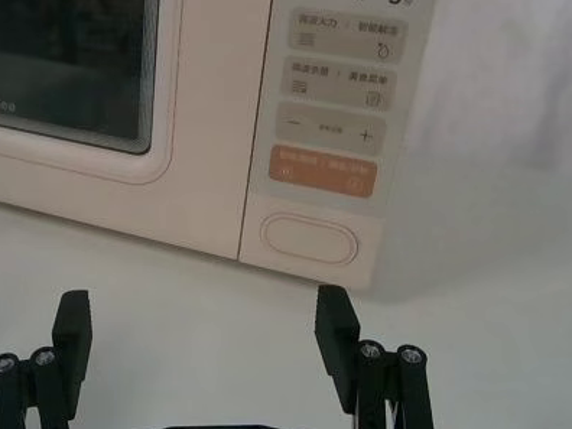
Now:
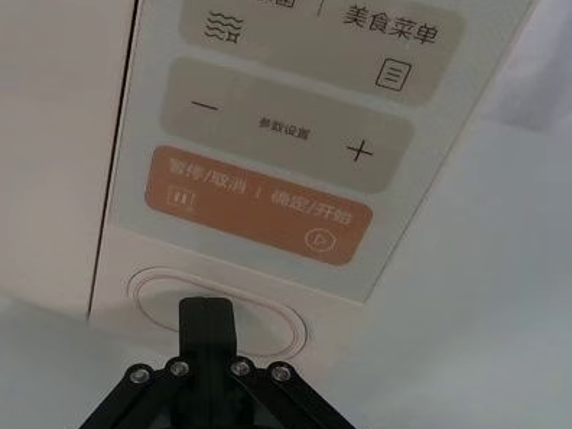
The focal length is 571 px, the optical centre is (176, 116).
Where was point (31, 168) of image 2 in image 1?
[210, 166]
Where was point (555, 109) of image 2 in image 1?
[556, 155]
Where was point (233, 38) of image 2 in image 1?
[304, 90]
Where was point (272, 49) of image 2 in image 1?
[321, 93]
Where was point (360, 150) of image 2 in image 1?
[365, 135]
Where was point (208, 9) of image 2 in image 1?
[292, 79]
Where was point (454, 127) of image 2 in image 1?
[403, 119]
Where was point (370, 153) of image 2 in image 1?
[370, 136]
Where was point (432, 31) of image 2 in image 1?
[384, 78]
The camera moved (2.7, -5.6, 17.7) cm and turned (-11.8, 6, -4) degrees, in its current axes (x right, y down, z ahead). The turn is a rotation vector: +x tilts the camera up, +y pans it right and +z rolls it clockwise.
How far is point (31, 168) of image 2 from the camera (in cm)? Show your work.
Same point in image 1: (210, 166)
Lens distortion: small
Without the rotation = (210, 166) rotated by (11.8, -6, 4) degrees = (151, 48)
Disparity in x = 151 − 31 = 120 px
Pixels from centre = 151 − 176 = -25 px
Depth = (focal length × move right − pixels from centre × move ahead) / disparity = (571 × 2.7 − (-25) × 17.7) / 120 = (1541.7 − (-442.5)) / 120 = 1984.2 / 120 = 16.5 cm
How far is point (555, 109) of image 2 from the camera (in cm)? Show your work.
Same point in image 1: (556, 155)
Lens distortion: small
Without the rotation = (556, 155) rotated by (11.8, -6, 4) degrees = (476, 61)
Disparity in x = 476 − 555 = -79 px
Pixels from centre = 476 − 176 = 300 px
Depth = (focal length × move right − pixels from centre × move ahead) / disparity = (571 × 2.7 − 300 × 17.7) / (-79) = (1541.7 − 5310) / (-79) = -3768.3 / (-79) = 47.7 cm
